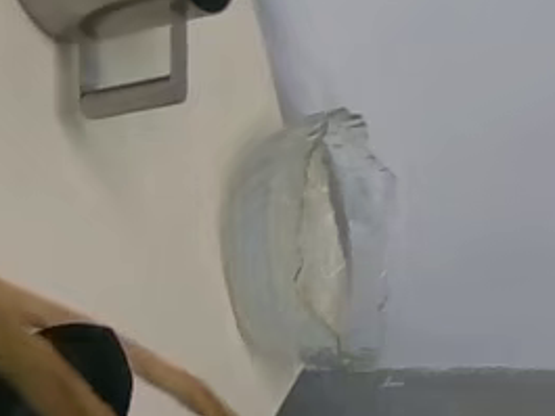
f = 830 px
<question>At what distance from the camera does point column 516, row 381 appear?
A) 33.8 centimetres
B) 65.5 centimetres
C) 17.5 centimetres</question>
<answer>B)</answer>
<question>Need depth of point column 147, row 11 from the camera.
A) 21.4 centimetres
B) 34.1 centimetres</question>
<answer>B)</answer>
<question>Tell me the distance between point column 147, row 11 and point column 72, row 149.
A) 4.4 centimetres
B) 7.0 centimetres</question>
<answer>B)</answer>
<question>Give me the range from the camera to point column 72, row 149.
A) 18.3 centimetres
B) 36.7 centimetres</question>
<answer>B)</answer>
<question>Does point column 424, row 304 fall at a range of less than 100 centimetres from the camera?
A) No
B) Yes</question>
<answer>B)</answer>
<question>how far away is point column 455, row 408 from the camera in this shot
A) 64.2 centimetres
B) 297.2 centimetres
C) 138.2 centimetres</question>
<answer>A)</answer>
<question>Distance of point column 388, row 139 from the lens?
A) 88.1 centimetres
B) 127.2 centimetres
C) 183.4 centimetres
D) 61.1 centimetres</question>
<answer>D)</answer>
